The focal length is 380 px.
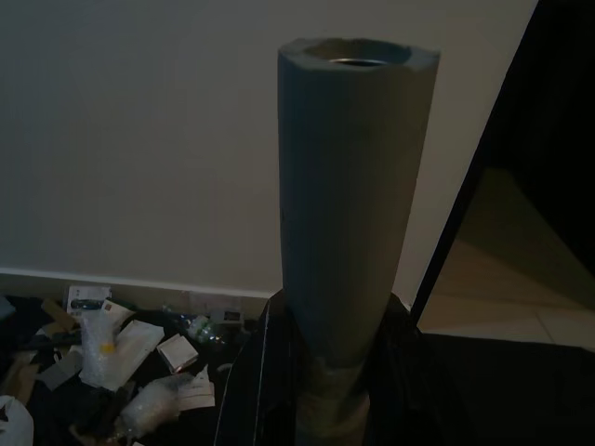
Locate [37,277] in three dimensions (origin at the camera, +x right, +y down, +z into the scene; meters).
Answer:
(-0.590, 0.140, 0.879)

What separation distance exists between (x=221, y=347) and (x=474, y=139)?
0.659 m

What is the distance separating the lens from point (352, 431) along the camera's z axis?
0.091 m

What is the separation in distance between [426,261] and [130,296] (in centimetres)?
68.9

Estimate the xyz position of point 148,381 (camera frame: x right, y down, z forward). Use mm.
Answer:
(-289, 329, 758)

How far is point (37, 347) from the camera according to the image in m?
0.791

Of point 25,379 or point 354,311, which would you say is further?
point 25,379

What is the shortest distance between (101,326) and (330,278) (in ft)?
2.832

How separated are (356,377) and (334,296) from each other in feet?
0.079

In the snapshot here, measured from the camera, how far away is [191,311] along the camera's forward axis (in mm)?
891

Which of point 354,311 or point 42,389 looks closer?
point 354,311

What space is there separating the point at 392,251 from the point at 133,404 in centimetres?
76.1

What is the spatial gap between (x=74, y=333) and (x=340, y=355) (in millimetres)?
896

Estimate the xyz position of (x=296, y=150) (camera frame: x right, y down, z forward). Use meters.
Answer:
(0.001, -0.011, 0.061)

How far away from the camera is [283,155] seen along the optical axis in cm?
6.5

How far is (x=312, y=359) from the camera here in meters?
0.079

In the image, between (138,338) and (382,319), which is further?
(138,338)

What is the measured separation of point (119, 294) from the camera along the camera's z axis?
35.21 inches

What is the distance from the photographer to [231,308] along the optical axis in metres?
0.897

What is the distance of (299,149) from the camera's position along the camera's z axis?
0.061 meters

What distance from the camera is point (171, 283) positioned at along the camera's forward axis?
0.882 m
